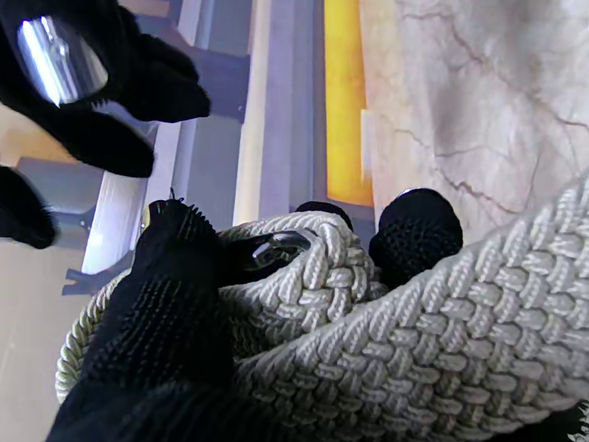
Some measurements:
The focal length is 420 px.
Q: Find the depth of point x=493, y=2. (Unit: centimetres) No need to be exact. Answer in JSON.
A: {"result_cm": 29}
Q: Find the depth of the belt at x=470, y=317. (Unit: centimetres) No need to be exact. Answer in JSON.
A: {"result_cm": 7}
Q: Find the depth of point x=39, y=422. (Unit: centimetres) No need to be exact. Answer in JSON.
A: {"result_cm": 36}
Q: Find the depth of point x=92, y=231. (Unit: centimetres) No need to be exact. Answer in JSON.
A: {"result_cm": 44}
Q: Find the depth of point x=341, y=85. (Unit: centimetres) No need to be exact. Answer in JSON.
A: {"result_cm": 63}
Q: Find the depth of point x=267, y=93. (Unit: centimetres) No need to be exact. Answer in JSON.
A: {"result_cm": 59}
